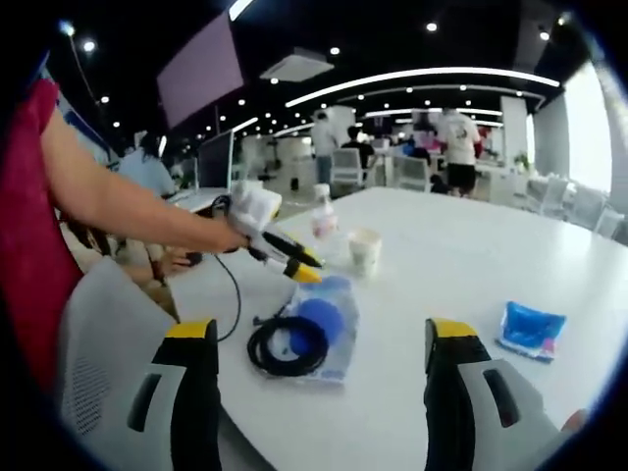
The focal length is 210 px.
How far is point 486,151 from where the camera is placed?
12.253 ft

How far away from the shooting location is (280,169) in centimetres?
502.0

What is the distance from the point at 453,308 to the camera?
0.284 meters

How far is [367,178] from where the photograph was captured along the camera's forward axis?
10.754 ft

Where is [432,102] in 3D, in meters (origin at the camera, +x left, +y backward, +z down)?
(-3.038, -4.174, -3.444)

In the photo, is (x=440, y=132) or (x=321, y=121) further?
(x=321, y=121)

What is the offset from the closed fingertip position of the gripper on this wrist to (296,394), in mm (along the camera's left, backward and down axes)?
(37, -65, 142)

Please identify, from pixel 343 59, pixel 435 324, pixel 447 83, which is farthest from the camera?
pixel 447 83

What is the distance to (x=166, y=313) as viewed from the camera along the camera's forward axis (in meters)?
0.289

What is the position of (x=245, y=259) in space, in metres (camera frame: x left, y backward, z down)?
(0.196, -0.536, 0.077)

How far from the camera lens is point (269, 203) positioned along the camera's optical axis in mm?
300

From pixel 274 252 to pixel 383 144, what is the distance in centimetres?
356.1

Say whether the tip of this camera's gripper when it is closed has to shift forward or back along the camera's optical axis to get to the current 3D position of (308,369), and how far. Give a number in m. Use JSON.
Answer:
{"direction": "forward", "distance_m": 0.086}

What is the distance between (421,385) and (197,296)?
0.445 m

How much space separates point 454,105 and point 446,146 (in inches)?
139.17

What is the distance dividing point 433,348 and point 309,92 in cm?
546.1

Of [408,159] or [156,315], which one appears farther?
[408,159]

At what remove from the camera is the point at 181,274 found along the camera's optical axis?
0.479 metres

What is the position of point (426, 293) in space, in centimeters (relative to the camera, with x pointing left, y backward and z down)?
(-19.8, -33.5, 11.6)

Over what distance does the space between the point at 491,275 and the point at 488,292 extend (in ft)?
0.225

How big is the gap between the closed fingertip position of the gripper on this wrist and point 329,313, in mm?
199

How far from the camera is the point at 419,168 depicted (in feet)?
7.554

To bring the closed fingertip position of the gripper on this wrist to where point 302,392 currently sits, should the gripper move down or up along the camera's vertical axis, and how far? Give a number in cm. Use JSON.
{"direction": "down", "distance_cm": 14.0}

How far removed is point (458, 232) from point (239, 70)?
862 mm

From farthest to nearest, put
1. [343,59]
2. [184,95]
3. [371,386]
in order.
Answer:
[343,59] → [184,95] → [371,386]

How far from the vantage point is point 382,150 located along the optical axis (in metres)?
3.352

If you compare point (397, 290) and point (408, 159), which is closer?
point (397, 290)
